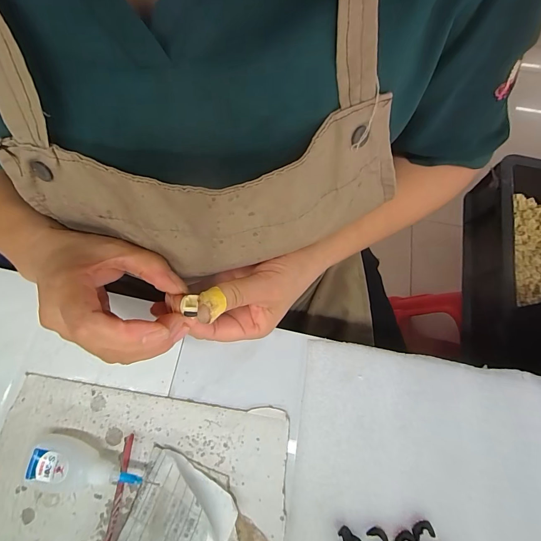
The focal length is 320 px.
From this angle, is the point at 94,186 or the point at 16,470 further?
the point at 16,470

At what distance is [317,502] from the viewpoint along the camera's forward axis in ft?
0.87

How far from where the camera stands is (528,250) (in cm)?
67.3

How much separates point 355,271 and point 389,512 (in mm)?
258

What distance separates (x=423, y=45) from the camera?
17.4cm

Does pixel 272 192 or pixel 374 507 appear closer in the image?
pixel 272 192

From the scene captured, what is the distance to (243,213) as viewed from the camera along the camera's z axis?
0.18 m

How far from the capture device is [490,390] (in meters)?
0.30

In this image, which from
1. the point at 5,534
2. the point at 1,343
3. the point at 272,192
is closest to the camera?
the point at 272,192

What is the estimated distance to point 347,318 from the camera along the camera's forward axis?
1.383 ft

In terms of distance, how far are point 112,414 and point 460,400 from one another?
29.6cm

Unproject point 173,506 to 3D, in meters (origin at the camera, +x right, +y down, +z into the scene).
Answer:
(-0.075, 0.178, 0.247)

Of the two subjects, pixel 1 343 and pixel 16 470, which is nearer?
pixel 16 470

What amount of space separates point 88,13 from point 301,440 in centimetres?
31.2

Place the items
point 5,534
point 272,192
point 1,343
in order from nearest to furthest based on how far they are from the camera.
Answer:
point 272,192, point 5,534, point 1,343

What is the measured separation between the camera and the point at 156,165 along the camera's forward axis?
18.5 cm

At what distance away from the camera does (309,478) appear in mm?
268

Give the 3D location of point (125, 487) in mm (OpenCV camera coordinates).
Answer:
(-115, 171, 253)

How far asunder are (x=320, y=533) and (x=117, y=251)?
0.26m

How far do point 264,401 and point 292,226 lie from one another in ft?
0.52

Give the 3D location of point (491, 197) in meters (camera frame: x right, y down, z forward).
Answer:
(0.397, -0.134, 0.605)

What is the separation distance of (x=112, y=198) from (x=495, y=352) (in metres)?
0.58

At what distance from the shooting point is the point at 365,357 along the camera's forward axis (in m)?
0.29
